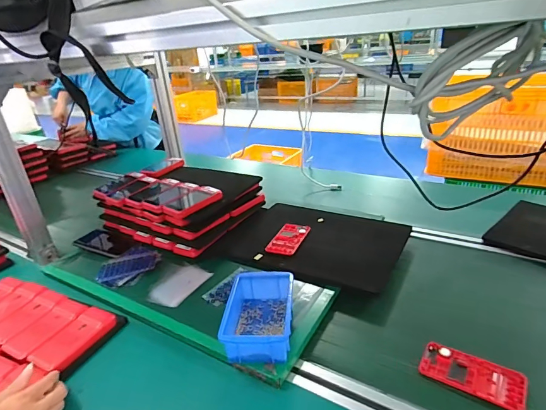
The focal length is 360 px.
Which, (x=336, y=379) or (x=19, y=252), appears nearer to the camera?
(x=336, y=379)

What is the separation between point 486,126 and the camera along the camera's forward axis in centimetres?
167.2

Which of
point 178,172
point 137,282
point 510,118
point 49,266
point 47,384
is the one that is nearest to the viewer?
point 47,384

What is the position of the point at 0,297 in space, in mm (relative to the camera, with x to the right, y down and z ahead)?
(-524, 178, 689)

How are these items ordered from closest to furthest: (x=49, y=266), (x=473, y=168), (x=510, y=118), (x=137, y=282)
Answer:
(x=137, y=282) < (x=49, y=266) < (x=510, y=118) < (x=473, y=168)

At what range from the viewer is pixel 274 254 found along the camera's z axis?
74.6cm

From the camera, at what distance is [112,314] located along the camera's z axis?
0.624m

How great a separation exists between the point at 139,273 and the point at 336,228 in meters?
0.437

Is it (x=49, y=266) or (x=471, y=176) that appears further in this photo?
(x=471, y=176)

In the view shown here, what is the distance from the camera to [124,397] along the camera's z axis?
20.23 inches

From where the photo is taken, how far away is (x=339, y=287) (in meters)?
0.656

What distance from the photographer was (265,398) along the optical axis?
517 millimetres

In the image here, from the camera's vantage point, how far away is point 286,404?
50.5 centimetres

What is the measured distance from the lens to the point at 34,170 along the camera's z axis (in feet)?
4.630

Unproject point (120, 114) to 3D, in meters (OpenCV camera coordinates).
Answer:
(-0.749, -0.447, 1.738)

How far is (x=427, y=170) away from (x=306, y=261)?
4.585 feet

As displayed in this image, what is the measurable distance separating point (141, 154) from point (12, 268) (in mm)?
1070

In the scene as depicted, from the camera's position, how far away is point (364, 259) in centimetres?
71.3

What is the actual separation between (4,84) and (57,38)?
1.152 feet

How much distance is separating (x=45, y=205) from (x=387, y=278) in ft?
3.674

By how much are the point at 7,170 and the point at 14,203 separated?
0.241ft

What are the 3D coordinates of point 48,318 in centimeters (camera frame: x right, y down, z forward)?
(-39.2, 19.8, 62.5)

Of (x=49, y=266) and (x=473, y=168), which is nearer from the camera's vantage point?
(x=49, y=266)
